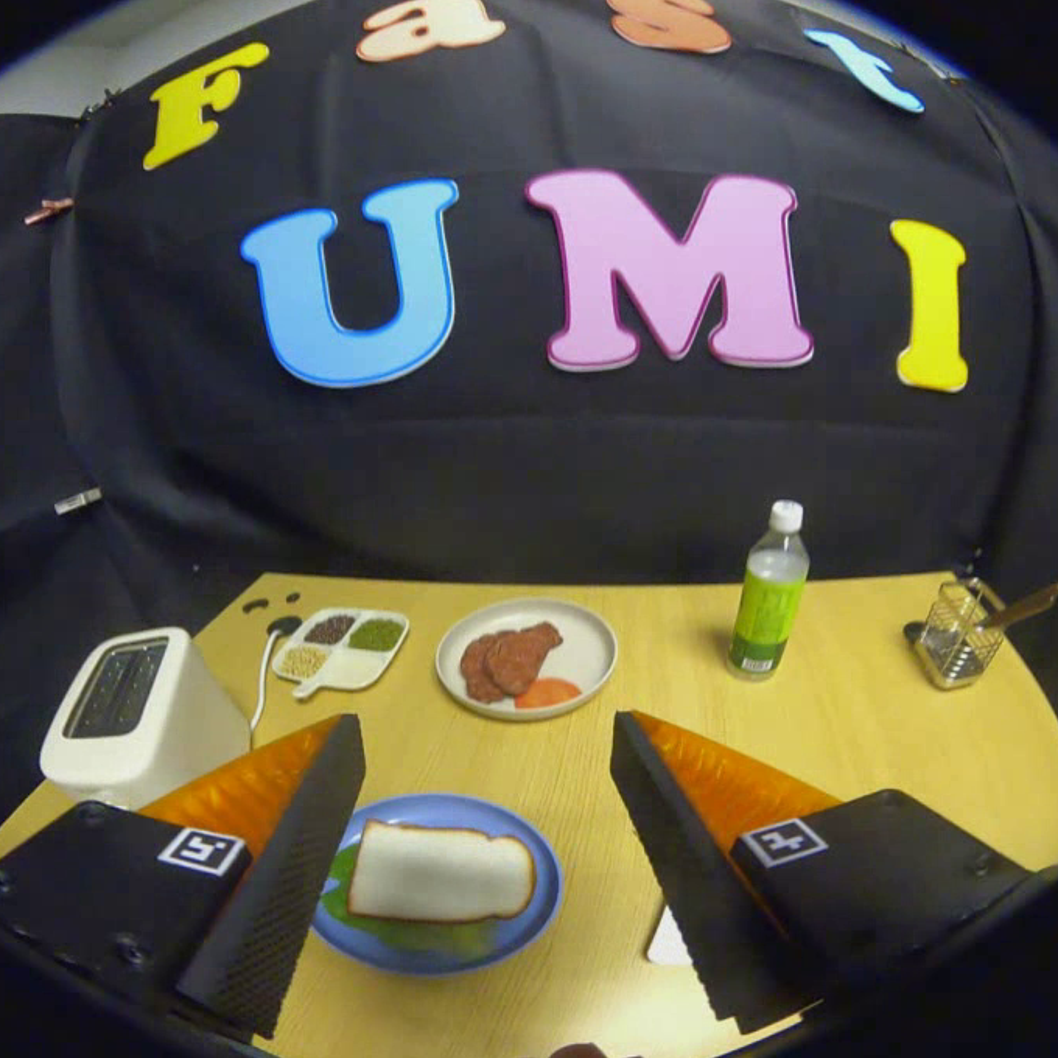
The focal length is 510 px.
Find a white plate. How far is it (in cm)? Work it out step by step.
Location: (584, 657)
Opposite edges: (436, 658), (615, 658)
Apparent size = 615 - 436 = 179 px
True size ≈ 19.7 cm
Depth = focal length · true size / apparent size = 510 · 19.7 / 179 = 56.1 cm
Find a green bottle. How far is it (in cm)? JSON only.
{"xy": [778, 559], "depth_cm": 41.2}
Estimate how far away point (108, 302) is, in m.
0.667
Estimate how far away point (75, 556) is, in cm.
70.0
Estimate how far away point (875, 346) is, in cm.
50.5
